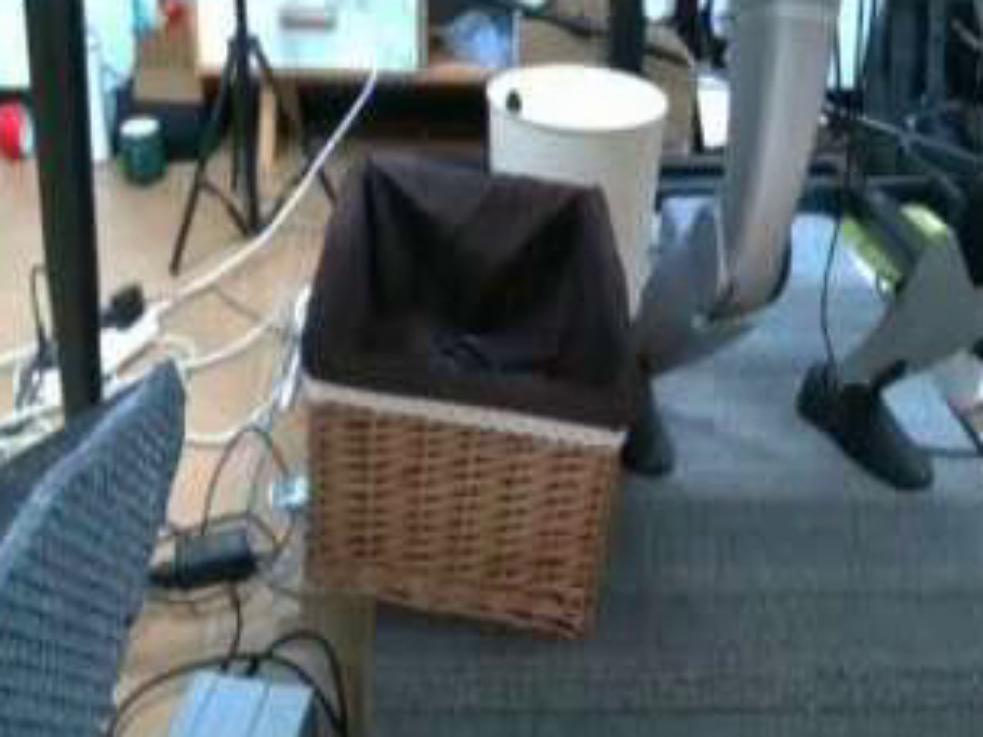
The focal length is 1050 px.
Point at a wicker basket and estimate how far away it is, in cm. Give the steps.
Location: (472, 511)
Endpoints: (315, 487), (606, 535)
Apparent size = √((606 − 315)² + (535 − 487)²) = 295 px
Physical size ≈ 28.6 cm
Depth = focal length × physical size / apparent size = 1050 × 28.6 / 295 = 101.8 cm
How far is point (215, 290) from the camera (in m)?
1.907
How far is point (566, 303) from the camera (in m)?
1.372
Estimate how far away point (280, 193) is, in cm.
222.5
